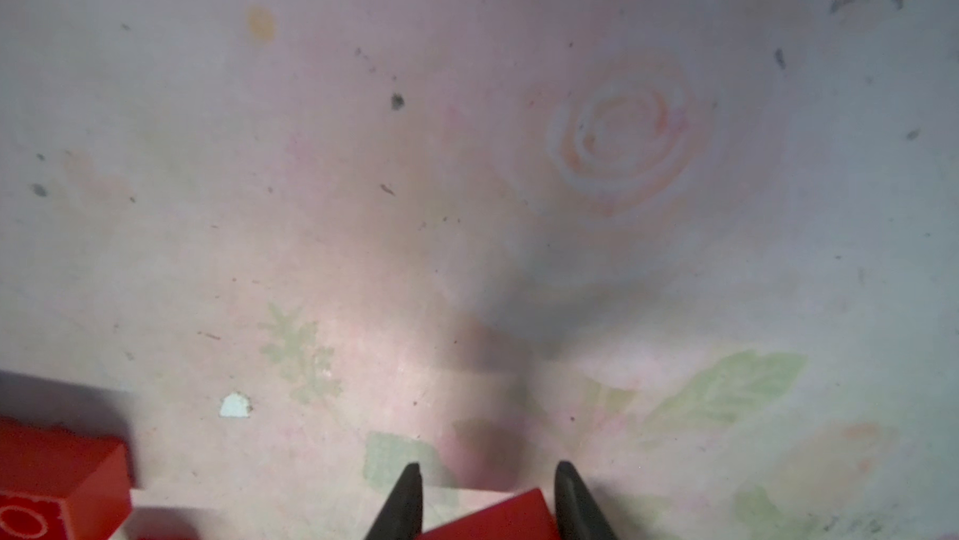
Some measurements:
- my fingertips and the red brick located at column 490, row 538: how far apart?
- 17 mm
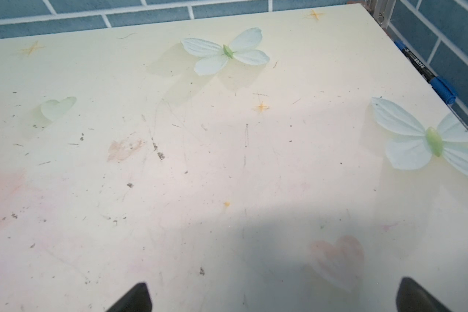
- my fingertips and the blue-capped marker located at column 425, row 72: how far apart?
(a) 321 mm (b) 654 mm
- a
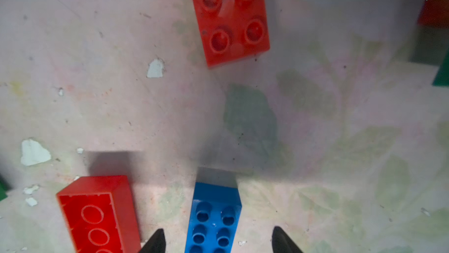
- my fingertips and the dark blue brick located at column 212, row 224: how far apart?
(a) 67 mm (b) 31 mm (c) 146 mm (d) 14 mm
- d
